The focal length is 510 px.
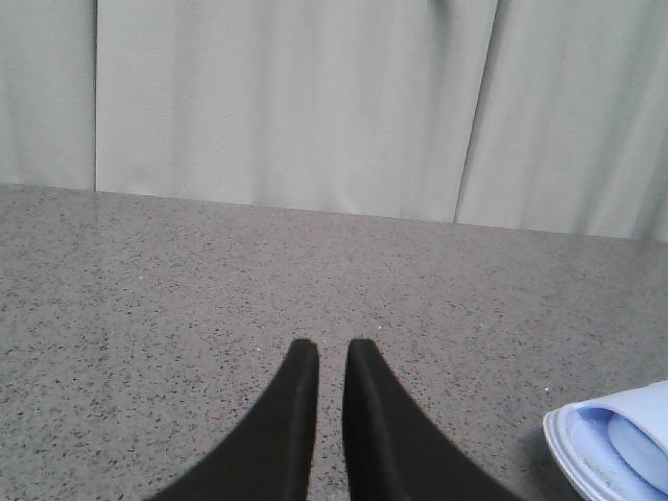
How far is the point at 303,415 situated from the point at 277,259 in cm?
42.2

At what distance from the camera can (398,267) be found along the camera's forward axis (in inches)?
20.49

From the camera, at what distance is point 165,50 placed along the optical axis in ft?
1.725

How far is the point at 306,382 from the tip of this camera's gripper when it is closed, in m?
0.027

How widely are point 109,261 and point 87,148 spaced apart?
0.559 ft

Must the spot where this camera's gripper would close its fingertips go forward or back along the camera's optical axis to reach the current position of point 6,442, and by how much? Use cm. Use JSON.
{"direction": "forward", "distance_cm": 15.2}

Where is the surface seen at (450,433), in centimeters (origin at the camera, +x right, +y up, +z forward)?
(7.2, -12.6, 32.1)

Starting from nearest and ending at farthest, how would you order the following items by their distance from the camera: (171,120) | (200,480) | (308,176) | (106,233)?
(200,480)
(106,233)
(171,120)
(308,176)

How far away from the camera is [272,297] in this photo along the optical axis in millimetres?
436

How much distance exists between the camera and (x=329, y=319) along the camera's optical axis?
1.370 feet

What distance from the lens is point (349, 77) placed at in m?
0.569

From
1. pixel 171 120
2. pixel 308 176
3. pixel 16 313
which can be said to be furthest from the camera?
pixel 308 176

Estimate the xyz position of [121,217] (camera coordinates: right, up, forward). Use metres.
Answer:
(-0.221, 0.013, 0.535)

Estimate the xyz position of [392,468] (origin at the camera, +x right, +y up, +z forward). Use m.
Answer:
(0.008, -0.031, 0.068)

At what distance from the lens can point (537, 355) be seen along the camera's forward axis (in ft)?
1.355

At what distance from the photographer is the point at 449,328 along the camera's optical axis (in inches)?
16.96

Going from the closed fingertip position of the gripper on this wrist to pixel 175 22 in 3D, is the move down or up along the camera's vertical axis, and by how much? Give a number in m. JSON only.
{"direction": "up", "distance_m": 0.240}

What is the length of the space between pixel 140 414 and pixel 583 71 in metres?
0.612

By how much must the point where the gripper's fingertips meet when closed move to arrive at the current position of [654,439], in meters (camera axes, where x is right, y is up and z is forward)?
(0.171, -0.079, 0.159)

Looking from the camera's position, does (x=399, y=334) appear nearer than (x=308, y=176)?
Yes

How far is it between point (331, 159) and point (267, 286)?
0.695ft

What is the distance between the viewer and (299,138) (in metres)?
0.596

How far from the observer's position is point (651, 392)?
0.313 metres

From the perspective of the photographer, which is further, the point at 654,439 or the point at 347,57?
the point at 347,57

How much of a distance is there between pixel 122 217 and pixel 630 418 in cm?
47.2

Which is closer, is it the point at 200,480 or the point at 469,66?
the point at 200,480

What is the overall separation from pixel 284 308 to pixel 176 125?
26.2 cm
